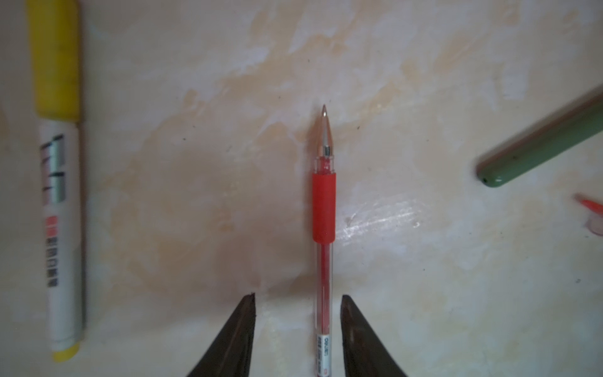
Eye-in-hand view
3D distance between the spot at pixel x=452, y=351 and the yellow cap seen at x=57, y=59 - 22.6cm
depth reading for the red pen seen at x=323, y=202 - 9.1cm
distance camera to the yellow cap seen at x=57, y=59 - 7.2cm
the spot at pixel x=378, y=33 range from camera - 8.7cm
